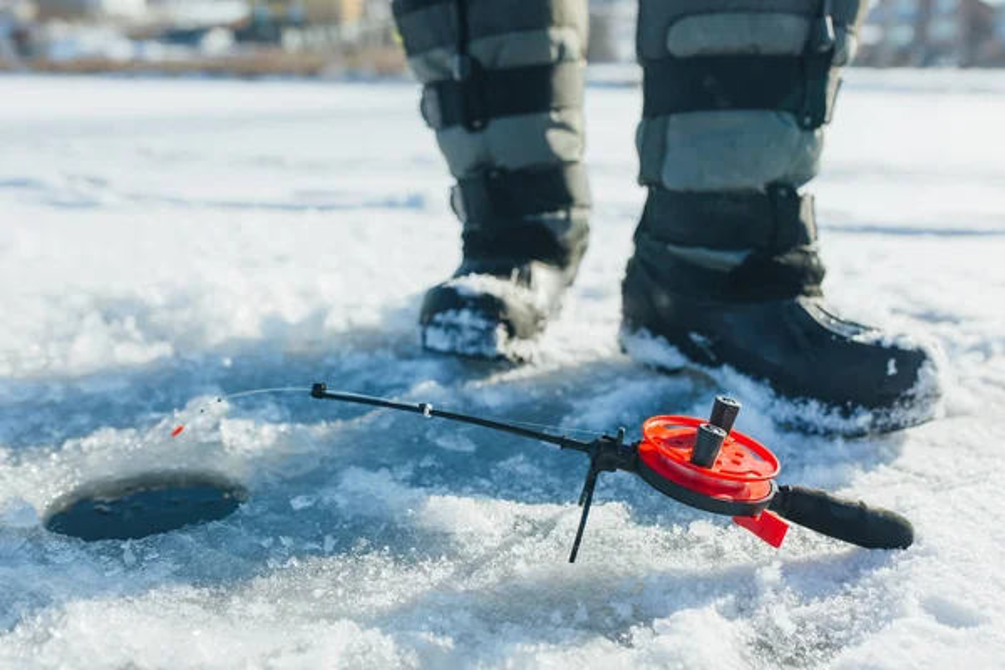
[request] Quick one: depth of the black winter boot seen at (769, 317)? Measure in meters. Round it. Answer in a sentence.
[reply] It's 1.09 m away.
[request] Report the depth value at the boot sole seen at (783, 404). Measure in meters. Round it. Tell me briefly.
[reply] 1.05 m or so.
[request] Please determine whether pixel (34, 572) is closer to the camera than pixel (459, 342).
[reply] yes
[request] From the camera's point of view, which is nearer: pixel (664, 468) or pixel (759, 357)? Answer in a sentence.
[reply] Pretty sure it's pixel (664, 468).
[request] dist the black winter boot seen at (769, 317) to the boot sole seen at (783, 404)? Measure in meters. Round it. Tell me briefly.
[reply] Best guess: 0.09 m.
[request] Give me the direct distance from pixel (459, 342) to pixel (664, 468). Measure in meters. Round it. Tell me briefly.
[reply] Estimated: 0.38 m.
